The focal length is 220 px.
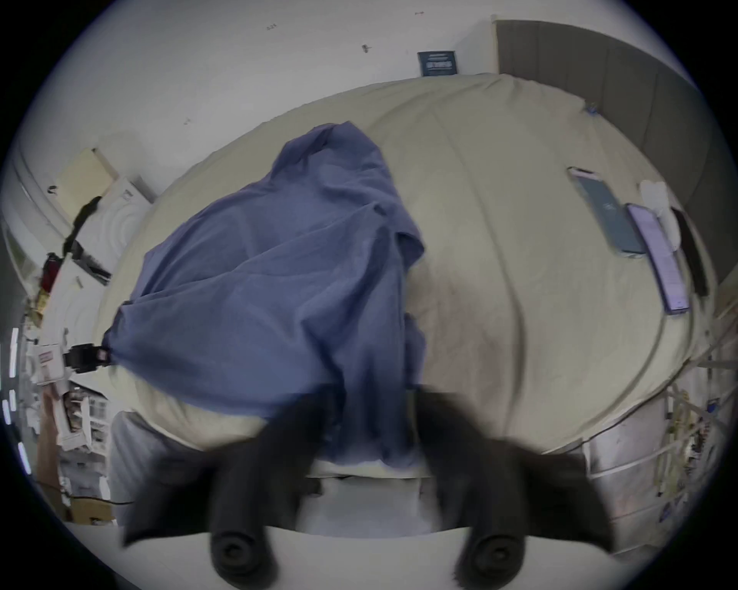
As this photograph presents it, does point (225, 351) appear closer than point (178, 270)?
Yes

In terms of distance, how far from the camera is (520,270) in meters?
0.152

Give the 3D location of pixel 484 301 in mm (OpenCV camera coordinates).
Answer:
(87, 5, 150)

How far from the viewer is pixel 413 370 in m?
0.146

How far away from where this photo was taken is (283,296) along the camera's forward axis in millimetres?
213

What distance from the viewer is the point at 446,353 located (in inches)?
5.60

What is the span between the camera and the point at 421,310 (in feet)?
0.527

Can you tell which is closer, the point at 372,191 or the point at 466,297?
the point at 466,297

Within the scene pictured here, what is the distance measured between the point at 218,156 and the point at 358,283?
3.172 feet

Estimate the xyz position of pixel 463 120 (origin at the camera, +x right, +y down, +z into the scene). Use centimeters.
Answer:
(16.3, -30.3, 27.4)

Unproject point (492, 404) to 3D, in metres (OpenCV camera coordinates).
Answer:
(0.082, 0.073, 0.119)

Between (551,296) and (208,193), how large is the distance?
0.661 m

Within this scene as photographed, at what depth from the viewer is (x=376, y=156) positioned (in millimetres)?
277

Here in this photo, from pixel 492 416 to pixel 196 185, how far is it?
0.884 meters

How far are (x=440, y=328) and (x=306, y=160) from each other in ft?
1.124

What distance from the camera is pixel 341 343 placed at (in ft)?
0.590

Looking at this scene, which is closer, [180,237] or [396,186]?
[396,186]

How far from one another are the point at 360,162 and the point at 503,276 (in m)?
0.249

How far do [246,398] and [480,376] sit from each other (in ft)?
0.707

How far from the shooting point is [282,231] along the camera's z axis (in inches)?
10.23

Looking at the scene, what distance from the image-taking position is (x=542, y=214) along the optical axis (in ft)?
0.551

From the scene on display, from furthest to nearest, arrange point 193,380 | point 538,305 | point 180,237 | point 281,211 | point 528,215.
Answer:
point 180,237 → point 281,211 → point 193,380 → point 528,215 → point 538,305

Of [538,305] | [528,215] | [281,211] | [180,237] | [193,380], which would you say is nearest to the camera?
[538,305]
